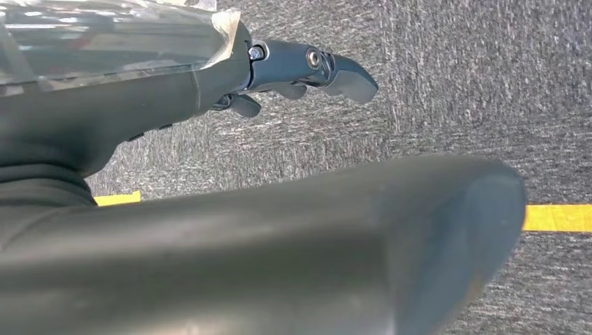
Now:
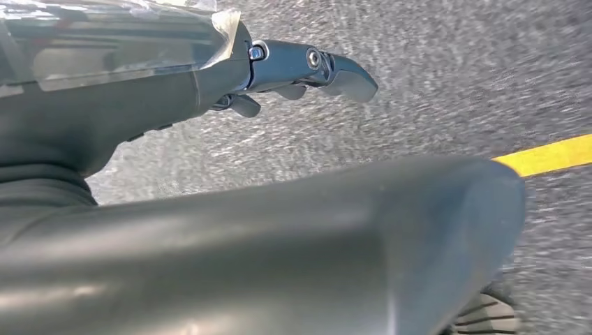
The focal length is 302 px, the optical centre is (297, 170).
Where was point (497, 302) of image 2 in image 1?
out of view
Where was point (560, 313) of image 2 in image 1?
out of view
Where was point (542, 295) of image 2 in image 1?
out of view
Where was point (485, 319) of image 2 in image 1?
out of view
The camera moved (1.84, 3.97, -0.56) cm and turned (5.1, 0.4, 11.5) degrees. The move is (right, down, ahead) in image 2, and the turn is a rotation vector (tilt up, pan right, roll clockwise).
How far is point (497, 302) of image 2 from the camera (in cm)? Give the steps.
Same point in image 1: out of view, so can't triangulate
Depth by eye ≈ 37.2 cm
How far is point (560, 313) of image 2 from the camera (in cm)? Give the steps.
Same point in image 1: out of view, so can't triangulate
Depth by eye ≈ 34.4 cm
